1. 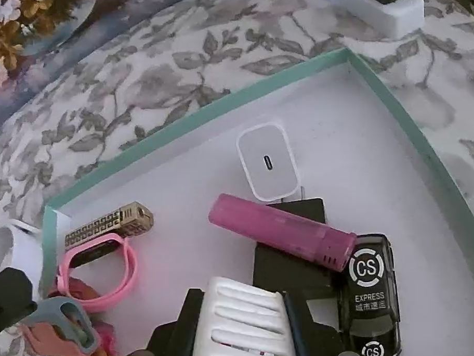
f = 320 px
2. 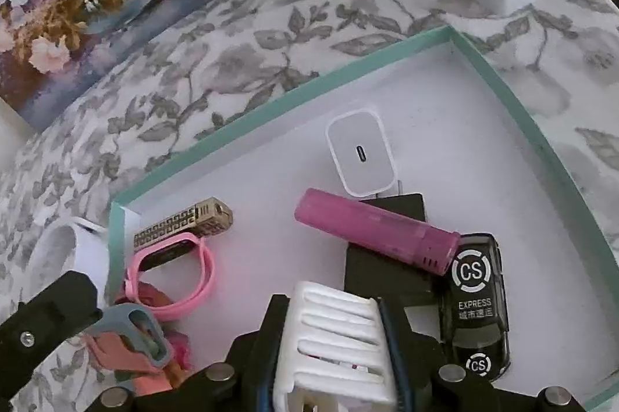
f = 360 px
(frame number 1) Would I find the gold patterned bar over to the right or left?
left

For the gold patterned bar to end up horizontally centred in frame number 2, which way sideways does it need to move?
right

